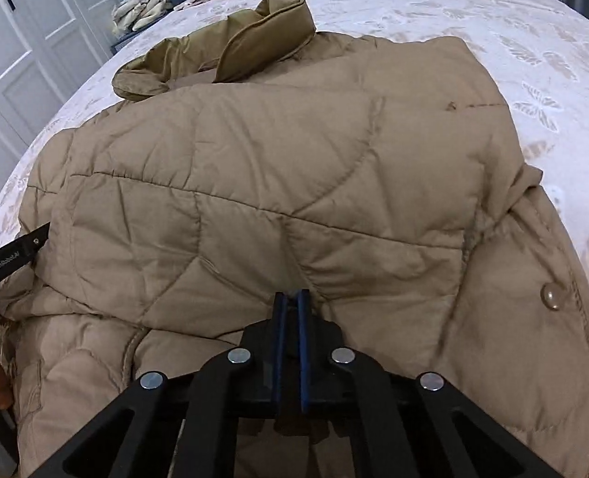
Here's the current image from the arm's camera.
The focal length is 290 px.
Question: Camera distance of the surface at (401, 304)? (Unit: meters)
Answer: 0.102

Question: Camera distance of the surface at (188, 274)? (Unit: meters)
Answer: 0.115

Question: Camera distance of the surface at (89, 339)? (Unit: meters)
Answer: 0.109

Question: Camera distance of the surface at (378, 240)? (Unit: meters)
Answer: 0.105

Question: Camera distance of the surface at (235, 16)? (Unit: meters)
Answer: 0.250

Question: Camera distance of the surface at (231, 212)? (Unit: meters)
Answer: 0.112

